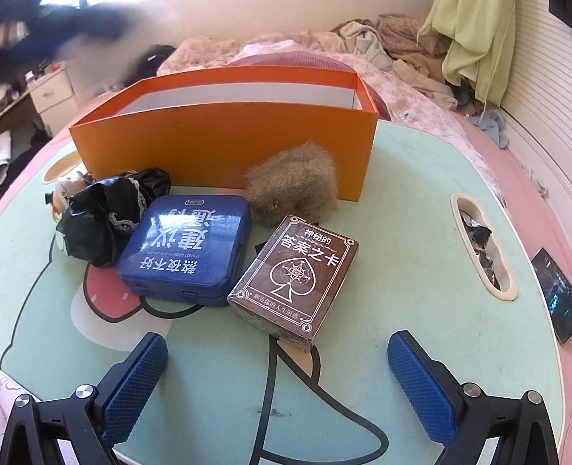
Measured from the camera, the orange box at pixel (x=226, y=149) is 16.7 centimeters away.
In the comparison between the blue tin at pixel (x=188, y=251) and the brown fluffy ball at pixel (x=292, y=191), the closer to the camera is the blue tin.
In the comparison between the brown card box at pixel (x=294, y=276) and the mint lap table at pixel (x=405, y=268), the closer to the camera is the brown card box.
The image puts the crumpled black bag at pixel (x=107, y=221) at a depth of 13.1 centimeters.
